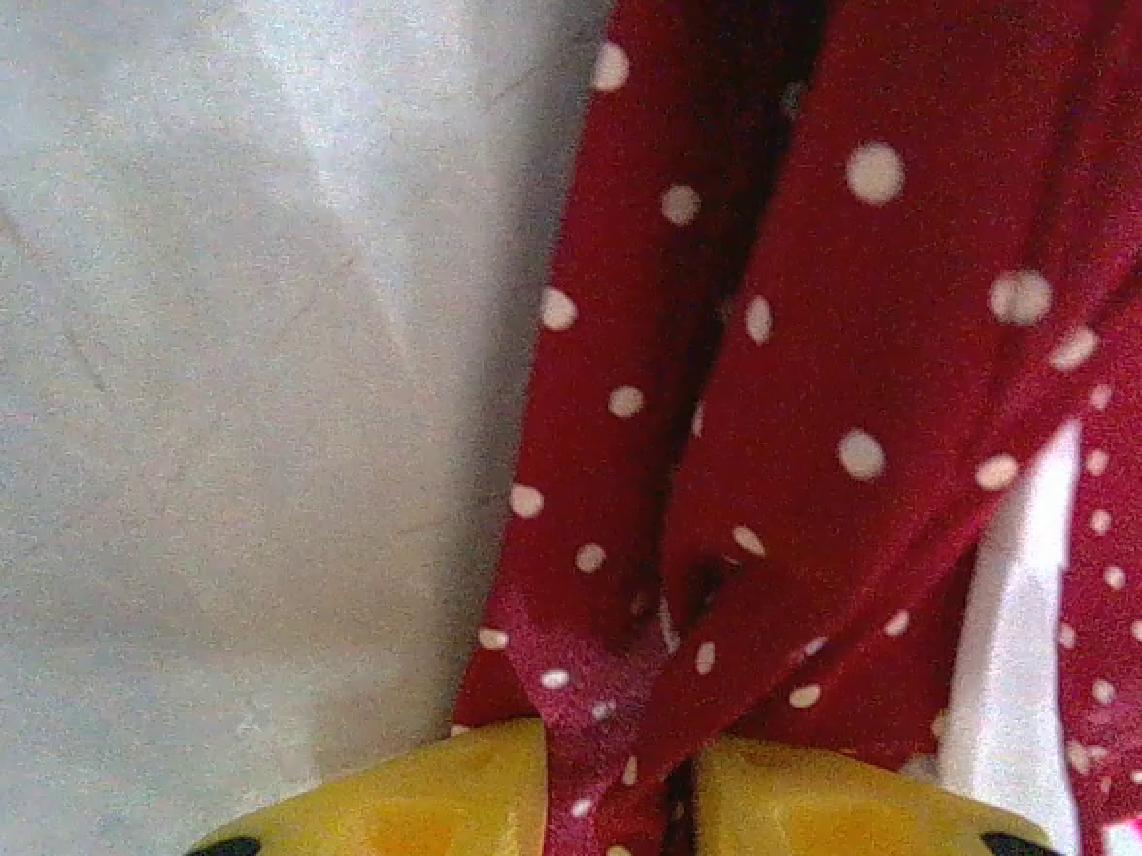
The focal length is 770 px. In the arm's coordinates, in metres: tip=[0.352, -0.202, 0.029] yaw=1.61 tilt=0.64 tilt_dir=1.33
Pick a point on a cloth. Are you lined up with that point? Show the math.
Cloth: pixel (818, 340)
Spot straight below the gripper: (616, 756)
Gap right in the image ≈ 0.008 m
Gap up in the image ≈ 0.058 m
Image right, in the arm's axes = (cos(yaw), sin(yaw)) = (cos(1.61), sin(1.61)) = (-0.039, 0.999)
Image up, in the arm's axes = (-sin(yaw), cos(yaw)) = (-0.999, -0.039)
Move = gap right · image right + gap up · image up = 0.008 · (-0.039, 0.999) + 0.058 · (-0.999, -0.039) = (-0.058, 0.006) m
Goal = tip + move = (0.352, -0.202) + (-0.058, 0.006) = (0.294, -0.196) m
Distance to move = √((-0.058)² + 0.006²) = 0.058 m
Lined up (within 0.02 m)? 0.058 ≥ 0.02, so no
